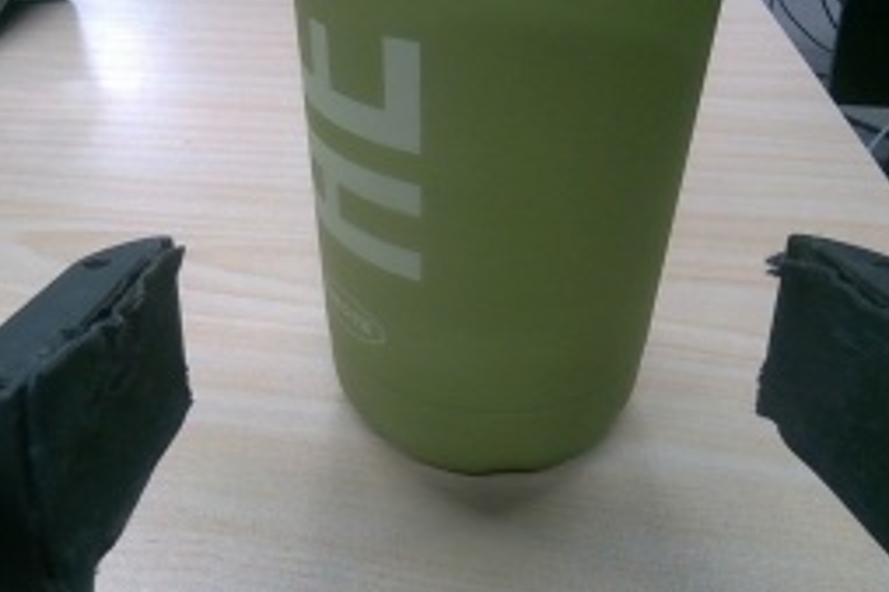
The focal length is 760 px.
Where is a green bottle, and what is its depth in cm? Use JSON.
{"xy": [505, 120], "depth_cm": 10.9}
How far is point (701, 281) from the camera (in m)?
0.213
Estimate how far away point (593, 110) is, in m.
0.109
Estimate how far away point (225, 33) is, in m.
0.379
